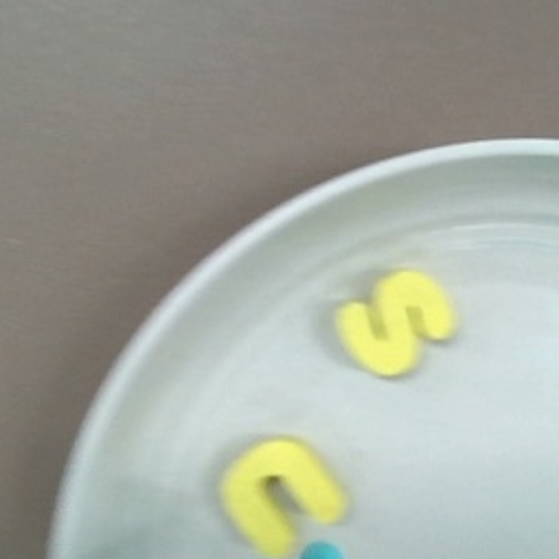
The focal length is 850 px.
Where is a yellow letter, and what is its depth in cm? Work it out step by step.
Pixel: (279, 461)
Opposite edges: (235, 525), (323, 463)
Size in the image = sqrt((323 - 235)^2 + (525 - 463)^2) = 108 px
Real size: about 2.4 cm
Depth = focal length * real size / size in the image = 850 * 2.4 / 108 = 18.9 cm
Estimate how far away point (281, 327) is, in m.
0.190
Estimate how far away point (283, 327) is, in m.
0.190
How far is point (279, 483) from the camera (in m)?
0.195
